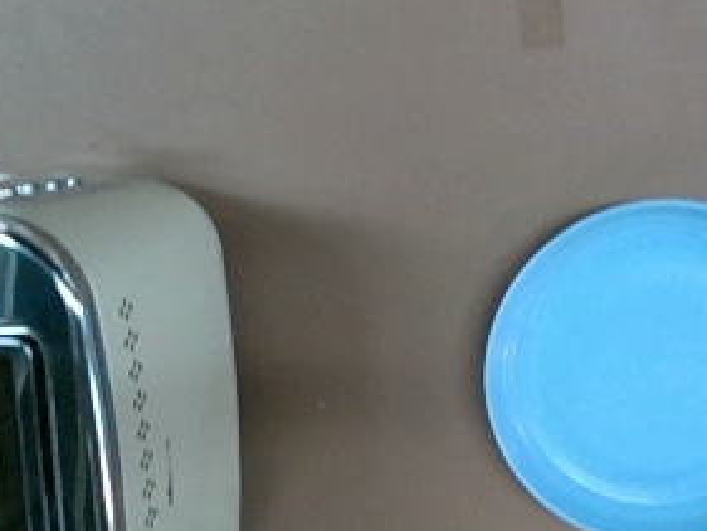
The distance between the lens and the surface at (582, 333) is 53.6 cm.
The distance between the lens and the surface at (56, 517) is 41.4 cm.
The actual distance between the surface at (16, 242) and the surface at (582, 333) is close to 29.3 cm.
